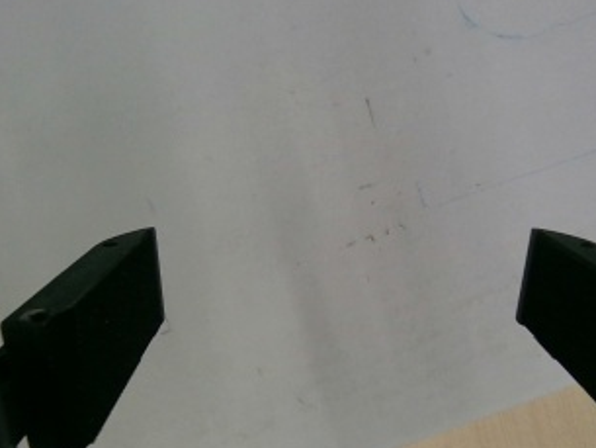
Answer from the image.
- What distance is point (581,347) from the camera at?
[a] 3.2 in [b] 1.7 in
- a
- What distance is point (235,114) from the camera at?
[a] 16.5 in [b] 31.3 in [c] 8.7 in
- c
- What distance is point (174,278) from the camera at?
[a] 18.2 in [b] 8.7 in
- b
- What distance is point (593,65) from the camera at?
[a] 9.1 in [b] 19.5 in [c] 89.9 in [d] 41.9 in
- a
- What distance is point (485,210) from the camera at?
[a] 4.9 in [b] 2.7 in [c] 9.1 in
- c
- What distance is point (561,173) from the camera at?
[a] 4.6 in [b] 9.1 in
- b
